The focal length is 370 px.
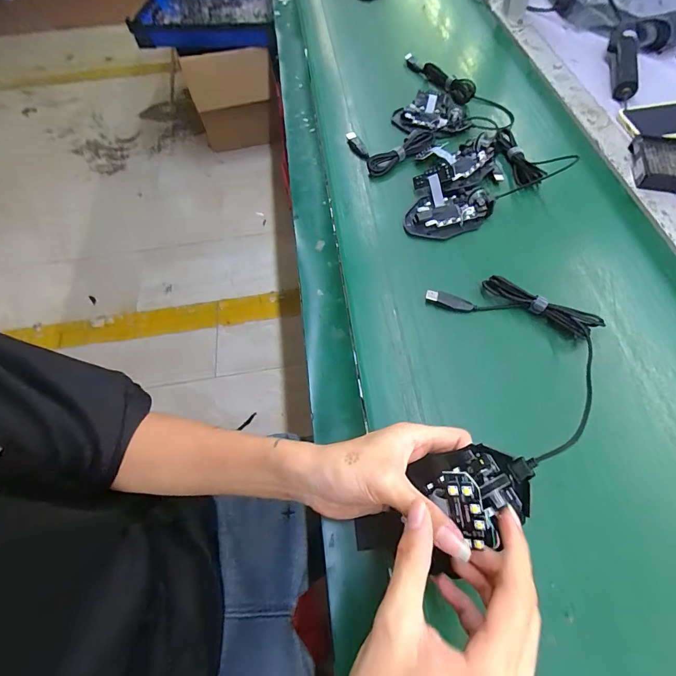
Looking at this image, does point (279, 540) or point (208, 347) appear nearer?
point (279, 540)

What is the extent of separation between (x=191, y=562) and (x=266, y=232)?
1261 mm

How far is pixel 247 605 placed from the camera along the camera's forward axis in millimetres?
411

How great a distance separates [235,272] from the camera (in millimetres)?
1390

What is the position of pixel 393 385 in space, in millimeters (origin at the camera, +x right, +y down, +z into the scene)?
(58, 47, 373)

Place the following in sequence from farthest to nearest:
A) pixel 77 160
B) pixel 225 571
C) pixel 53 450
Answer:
1. pixel 77 160
2. pixel 225 571
3. pixel 53 450

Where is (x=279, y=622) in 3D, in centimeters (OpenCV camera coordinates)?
(-6.3, 31.6, 43.0)

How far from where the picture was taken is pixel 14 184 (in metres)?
1.706

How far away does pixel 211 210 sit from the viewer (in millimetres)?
1579

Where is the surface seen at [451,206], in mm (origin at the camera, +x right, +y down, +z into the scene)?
(147, -169, 458)

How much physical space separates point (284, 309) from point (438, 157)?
33.73 inches

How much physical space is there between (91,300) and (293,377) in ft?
2.584

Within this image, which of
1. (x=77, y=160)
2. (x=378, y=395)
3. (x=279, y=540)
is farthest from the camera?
(x=77, y=160)

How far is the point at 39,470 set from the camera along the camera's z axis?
28.0 centimetres

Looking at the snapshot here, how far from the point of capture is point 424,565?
215 millimetres

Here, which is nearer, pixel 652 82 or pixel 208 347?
pixel 652 82

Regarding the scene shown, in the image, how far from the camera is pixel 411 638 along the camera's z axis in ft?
0.637

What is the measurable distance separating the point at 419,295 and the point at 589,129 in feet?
1.323

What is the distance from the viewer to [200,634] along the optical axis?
378 mm

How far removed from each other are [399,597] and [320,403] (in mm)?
186

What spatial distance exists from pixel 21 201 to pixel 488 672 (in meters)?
2.202

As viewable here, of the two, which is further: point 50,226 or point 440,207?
point 50,226

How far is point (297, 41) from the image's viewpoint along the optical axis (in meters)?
0.705
